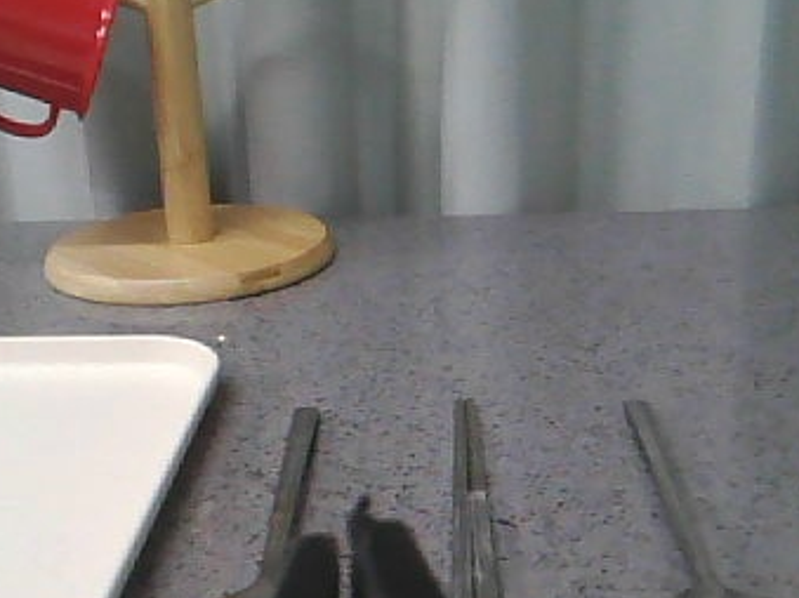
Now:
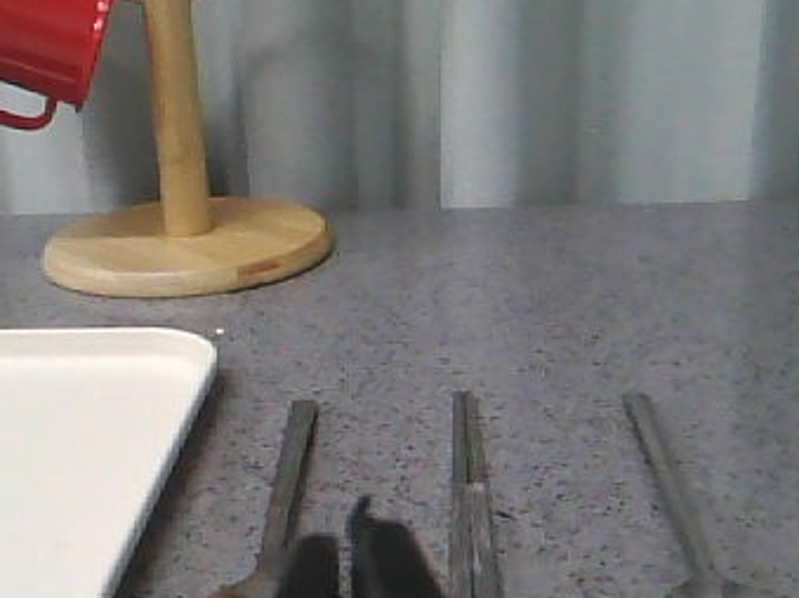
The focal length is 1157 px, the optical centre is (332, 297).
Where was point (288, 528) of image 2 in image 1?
[291, 535]
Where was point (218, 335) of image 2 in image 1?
[220, 342]
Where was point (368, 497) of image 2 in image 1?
[369, 500]
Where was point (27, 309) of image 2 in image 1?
[29, 316]
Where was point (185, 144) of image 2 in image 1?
[187, 151]
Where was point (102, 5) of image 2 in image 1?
[106, 13]
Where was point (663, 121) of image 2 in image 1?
[664, 128]
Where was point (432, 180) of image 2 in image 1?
[434, 186]
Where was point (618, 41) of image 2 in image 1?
[619, 48]
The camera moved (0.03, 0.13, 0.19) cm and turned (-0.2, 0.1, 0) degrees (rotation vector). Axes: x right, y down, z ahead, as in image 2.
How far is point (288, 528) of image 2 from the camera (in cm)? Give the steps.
In image 1: (291, 535)
Lens distortion: small
With the camera's turn undone = (291, 535) rotated by (0.2, -0.1, 0) degrees = (289, 531)
Shift in y = 531 - 528 = 3 px, too small to triangulate
Depth ≈ 34.5 cm
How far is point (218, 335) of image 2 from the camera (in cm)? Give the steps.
In image 1: (220, 342)
Lens distortion: small
With the camera's turn undone = (220, 342) rotated by (0.2, -0.1, 0) degrees = (218, 338)
Shift in y = 338 - 335 = 3 px, too small to triangulate
Depth ≈ 49.9 cm
